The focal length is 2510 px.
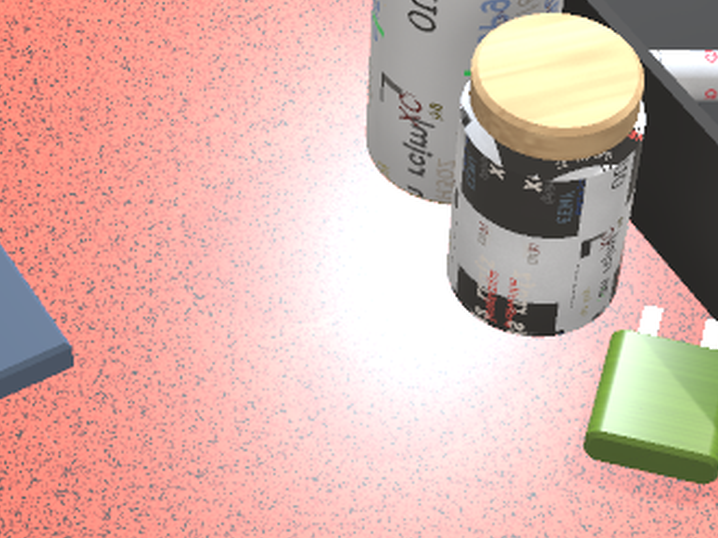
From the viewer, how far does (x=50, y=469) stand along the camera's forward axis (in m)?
0.827

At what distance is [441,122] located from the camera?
2.859 feet

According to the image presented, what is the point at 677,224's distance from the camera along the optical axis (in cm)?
87.4

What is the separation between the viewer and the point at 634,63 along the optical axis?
80.8 cm
